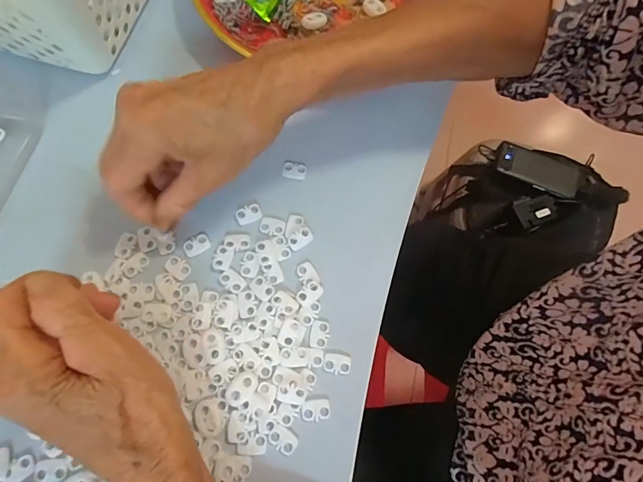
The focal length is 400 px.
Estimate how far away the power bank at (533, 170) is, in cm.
75.1
